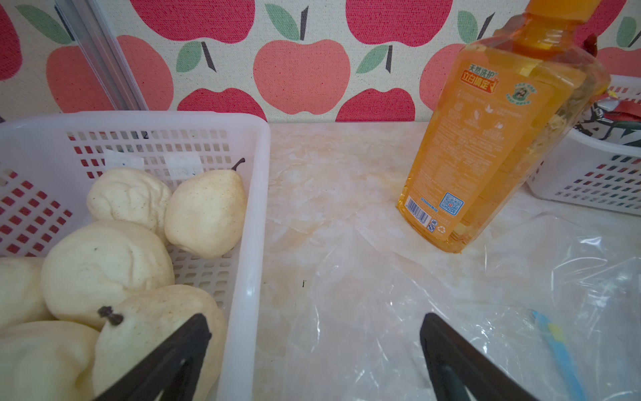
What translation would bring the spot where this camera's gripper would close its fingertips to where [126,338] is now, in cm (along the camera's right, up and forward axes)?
(-10.1, -2.0, 2.4)

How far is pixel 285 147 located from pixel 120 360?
0.325m

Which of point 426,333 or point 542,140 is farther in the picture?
point 542,140

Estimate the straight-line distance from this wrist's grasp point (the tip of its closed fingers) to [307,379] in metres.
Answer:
0.122

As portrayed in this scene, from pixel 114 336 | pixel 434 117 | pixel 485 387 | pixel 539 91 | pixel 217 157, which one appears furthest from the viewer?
pixel 217 157

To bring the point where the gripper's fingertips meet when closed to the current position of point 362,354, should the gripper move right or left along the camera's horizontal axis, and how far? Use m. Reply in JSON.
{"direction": "right", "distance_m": 0.039}

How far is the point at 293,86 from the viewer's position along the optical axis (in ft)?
1.468

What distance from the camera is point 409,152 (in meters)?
0.399

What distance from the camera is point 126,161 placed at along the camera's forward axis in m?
0.245

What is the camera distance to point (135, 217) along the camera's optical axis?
20.0 centimetres

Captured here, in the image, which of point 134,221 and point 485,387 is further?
point 134,221

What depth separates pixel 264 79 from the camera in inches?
17.06

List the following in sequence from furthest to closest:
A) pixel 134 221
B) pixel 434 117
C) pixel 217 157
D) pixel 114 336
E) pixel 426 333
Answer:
pixel 217 157, pixel 434 117, pixel 134 221, pixel 114 336, pixel 426 333

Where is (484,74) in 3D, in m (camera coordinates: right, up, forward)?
(0.126, 0.085, 0.167)

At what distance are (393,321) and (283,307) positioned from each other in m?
0.105

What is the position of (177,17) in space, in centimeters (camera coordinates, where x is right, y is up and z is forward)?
(-22.5, 27.0, 36.3)

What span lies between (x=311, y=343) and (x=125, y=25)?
0.514 meters

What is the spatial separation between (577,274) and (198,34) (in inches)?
23.98

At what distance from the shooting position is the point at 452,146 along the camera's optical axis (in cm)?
20.5

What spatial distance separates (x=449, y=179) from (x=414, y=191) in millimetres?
48

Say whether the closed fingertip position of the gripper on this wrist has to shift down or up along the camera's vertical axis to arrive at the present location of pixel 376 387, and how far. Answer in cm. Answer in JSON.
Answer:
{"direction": "down", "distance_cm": 9.2}

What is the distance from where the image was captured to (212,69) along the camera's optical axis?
1.360 feet

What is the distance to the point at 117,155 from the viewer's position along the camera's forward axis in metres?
0.242

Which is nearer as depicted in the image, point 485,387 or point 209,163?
point 485,387

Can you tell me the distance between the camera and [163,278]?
0.171m

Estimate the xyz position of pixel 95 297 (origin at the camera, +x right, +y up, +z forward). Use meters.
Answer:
(-0.145, -0.062, 0.147)

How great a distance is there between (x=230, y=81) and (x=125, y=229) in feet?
1.131
